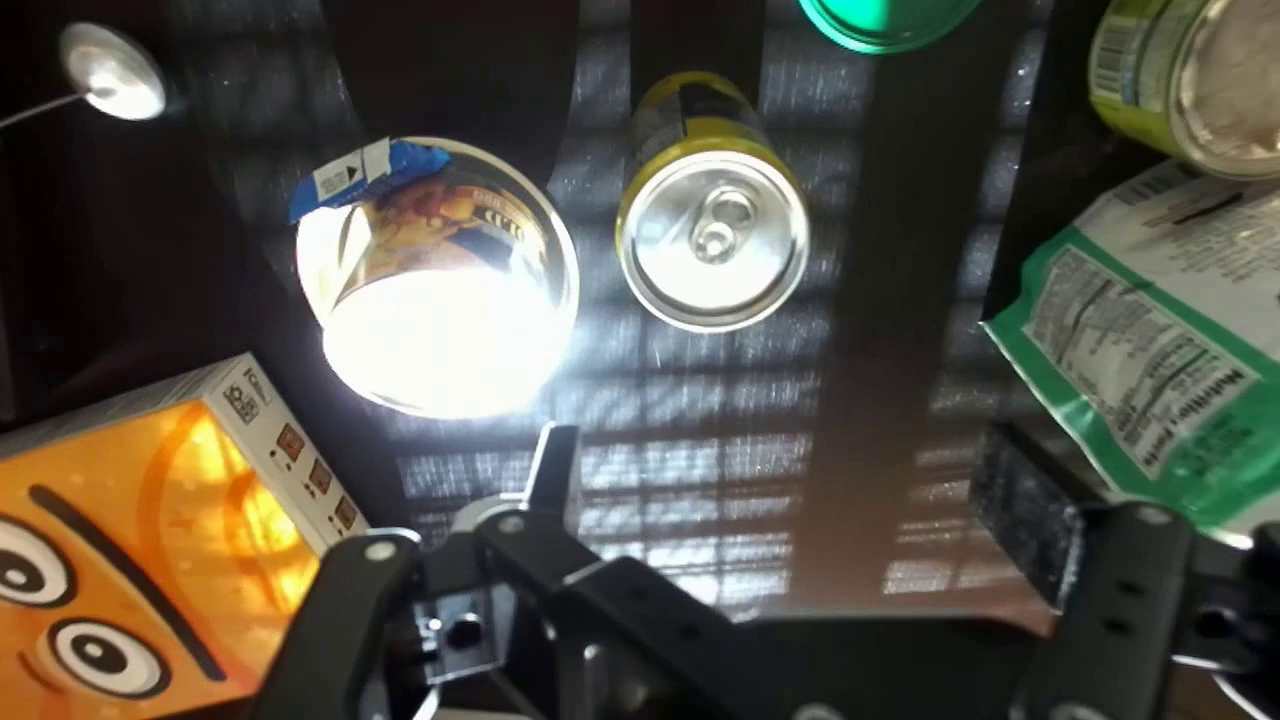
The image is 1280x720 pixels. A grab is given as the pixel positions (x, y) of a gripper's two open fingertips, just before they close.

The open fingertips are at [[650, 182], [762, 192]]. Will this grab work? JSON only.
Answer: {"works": false, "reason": "too_narrow"}

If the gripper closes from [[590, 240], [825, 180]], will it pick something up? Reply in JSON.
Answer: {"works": true}

